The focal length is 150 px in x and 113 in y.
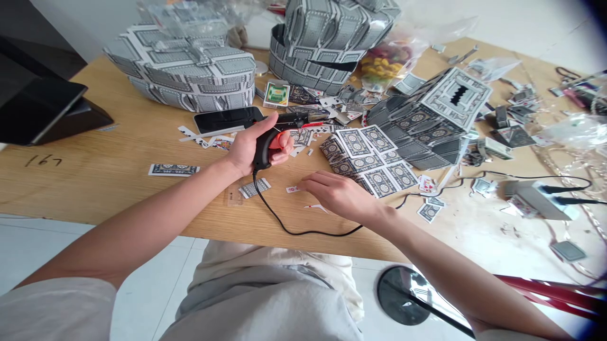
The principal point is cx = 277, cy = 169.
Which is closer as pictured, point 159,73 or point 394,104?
point 159,73

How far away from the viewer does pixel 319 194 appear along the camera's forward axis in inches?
9.19

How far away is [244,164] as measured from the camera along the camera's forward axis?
242 mm

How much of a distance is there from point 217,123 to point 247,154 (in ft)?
0.79

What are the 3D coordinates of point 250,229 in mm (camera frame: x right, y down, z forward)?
(-50, 146, 272)

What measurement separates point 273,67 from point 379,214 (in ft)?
1.67

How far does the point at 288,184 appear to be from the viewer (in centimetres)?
31.1

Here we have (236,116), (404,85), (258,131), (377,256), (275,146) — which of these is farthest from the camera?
(404,85)

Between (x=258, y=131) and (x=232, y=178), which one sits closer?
(x=258, y=131)

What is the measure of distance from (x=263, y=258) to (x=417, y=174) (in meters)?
0.47

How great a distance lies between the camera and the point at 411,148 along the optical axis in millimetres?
350

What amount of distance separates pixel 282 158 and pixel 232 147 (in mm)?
84

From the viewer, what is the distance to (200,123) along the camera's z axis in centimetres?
38.1

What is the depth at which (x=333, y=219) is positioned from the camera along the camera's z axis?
0.990ft

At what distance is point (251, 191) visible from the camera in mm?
291

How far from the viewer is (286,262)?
13.57 inches

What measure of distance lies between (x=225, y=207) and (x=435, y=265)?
0.34m

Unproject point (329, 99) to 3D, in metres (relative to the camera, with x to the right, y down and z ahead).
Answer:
(0.139, -0.250, 0.397)

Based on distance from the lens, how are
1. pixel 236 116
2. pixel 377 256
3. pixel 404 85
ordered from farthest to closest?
pixel 404 85
pixel 236 116
pixel 377 256

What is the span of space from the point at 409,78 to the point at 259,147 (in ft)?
2.08

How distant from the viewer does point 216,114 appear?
0.35m

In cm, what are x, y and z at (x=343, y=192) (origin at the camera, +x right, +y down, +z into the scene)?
(9.9, 4.4, 22.1)
